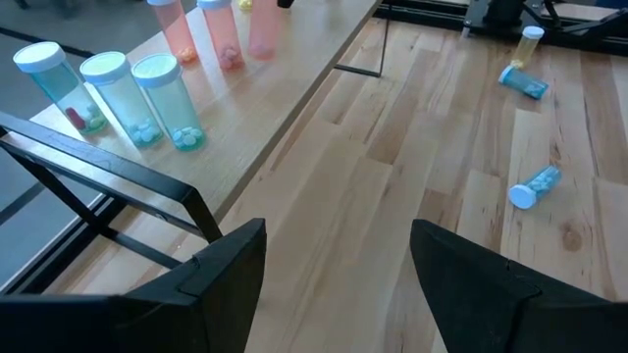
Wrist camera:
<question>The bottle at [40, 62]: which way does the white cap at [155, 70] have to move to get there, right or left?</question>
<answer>left</answer>
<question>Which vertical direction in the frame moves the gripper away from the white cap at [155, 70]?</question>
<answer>down</answer>
